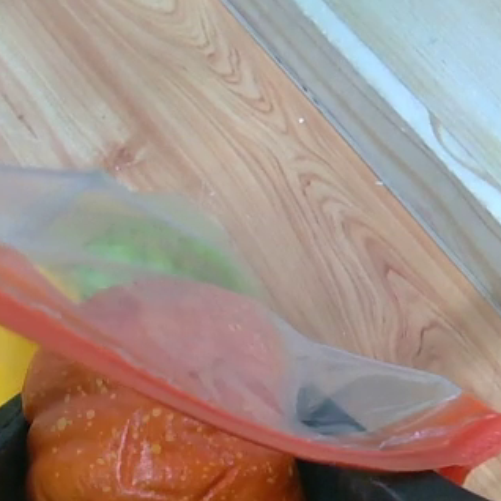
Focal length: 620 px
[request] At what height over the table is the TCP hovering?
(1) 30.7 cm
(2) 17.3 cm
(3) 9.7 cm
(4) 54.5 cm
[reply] 2
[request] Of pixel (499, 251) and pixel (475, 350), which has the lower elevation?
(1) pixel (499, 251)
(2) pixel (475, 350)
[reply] 2
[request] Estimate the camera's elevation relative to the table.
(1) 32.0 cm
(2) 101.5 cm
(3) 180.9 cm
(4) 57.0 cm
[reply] 1
